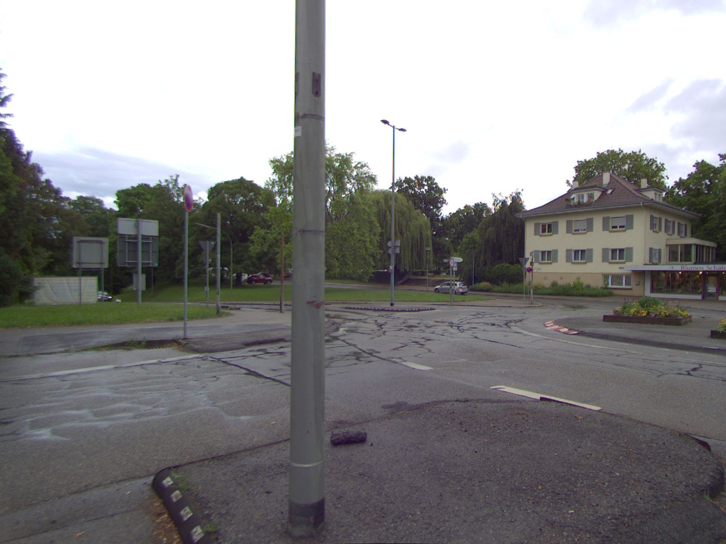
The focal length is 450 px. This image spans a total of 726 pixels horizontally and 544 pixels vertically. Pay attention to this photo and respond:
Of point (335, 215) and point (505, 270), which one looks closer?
point (335, 215)

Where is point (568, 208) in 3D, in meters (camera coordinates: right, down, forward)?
(22.78, -6.82, 48.29)

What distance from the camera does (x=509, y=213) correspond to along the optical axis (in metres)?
56.6

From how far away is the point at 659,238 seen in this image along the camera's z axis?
4565 cm

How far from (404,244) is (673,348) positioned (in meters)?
58.0

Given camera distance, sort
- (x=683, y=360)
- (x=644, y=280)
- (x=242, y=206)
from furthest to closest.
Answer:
(x=242, y=206) > (x=644, y=280) > (x=683, y=360)

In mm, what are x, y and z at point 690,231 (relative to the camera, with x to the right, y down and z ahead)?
(40290, -4767, 52530)

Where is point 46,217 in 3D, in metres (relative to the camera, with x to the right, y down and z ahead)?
(-39.44, -6.49, 58.49)

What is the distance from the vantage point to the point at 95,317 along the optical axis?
42.8 feet

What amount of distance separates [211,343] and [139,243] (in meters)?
19.5

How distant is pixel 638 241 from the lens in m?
42.9

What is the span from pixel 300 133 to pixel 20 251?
97.7ft

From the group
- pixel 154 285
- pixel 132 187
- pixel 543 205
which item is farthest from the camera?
pixel 132 187

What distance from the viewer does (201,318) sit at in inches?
539

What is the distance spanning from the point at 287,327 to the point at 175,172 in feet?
221

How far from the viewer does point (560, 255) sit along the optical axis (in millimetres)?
49581

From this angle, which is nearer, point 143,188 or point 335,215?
point 335,215

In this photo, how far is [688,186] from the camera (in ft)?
183

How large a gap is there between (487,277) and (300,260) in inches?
2244

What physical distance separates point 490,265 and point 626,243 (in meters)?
16.4

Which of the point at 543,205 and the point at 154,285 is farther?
the point at 154,285

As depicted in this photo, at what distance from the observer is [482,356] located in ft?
27.4

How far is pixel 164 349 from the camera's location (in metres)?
9.39
